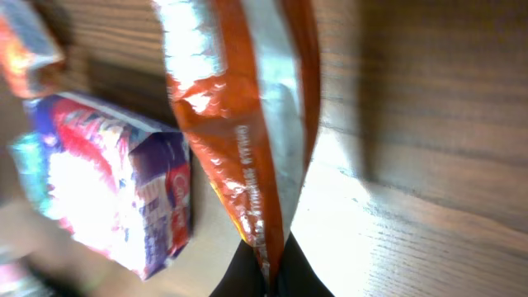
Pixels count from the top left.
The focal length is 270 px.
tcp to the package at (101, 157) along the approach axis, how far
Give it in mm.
86
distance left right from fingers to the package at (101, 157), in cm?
11 left
